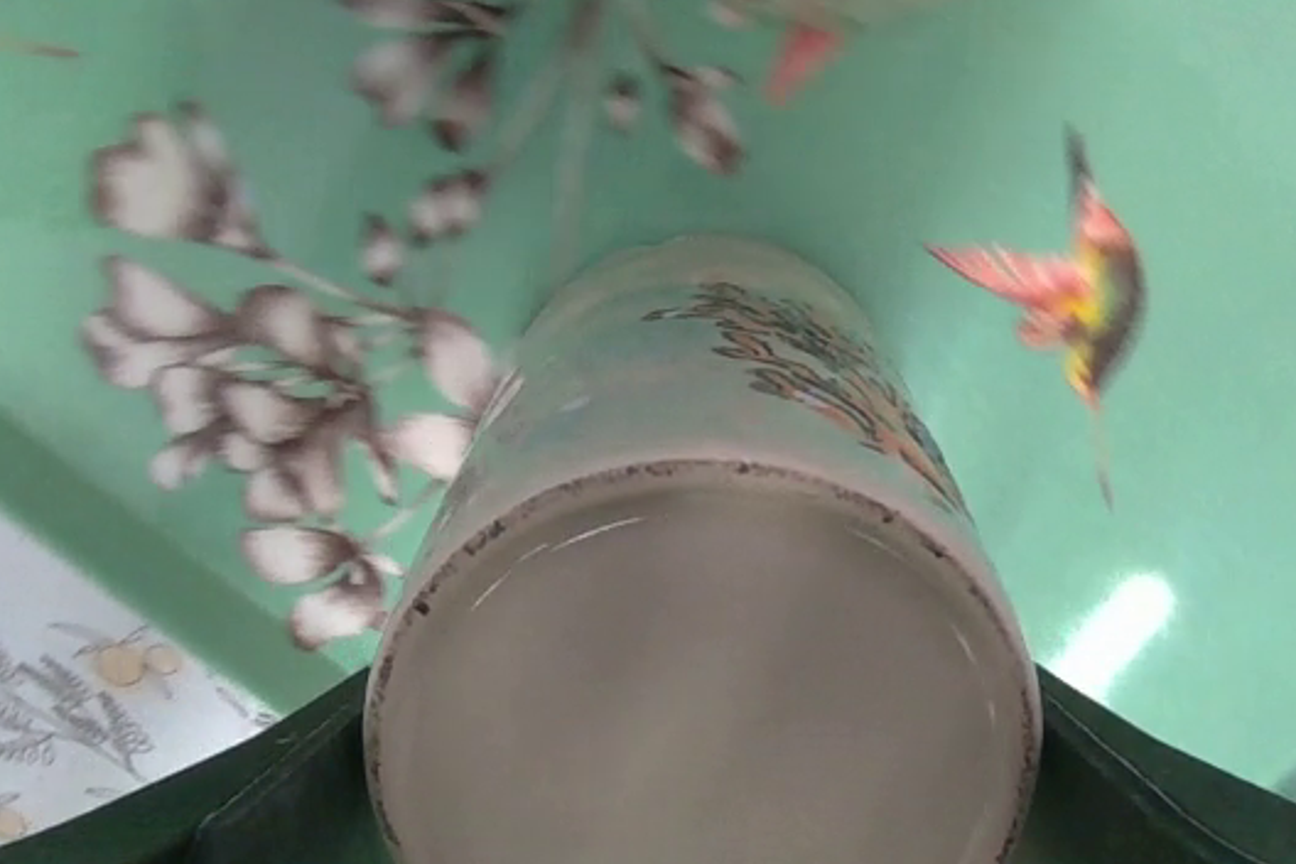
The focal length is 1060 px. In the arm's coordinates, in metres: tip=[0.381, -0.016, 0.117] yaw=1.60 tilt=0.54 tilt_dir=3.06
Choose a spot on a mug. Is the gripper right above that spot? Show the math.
Mug: at (700, 705)
Where the gripper would land: (716, 667)
Gap right in the picture ≈ -0.004 m
Gap up in the picture ≈ 0.016 m, ignoring height (the point only appears below the landing spot because of the viewpoint)
Picture right, in the arm's axes = (cos(yaw), sin(yaw)) = (cos(1.60), sin(1.60)) = (-0.029, 1.000)
Picture up, in the arm's axes = (-sin(yaw), cos(yaw)) = (-1.000, -0.029)
Move = gap right × picture right + gap up × picture up = -0.004 × (-0.029, 1.000) + 0.016 × (-1.000, -0.029) = (-0.016, -0.004) m
Goal = tip + move = (0.381, -0.016) + (-0.016, -0.004) = (0.365, -0.020) m
Length of the move = √((-0.016)² + (-0.004)²) = 0.016 m
Lined up (within 0.02 m)? 0.016 < 0.02, so yes
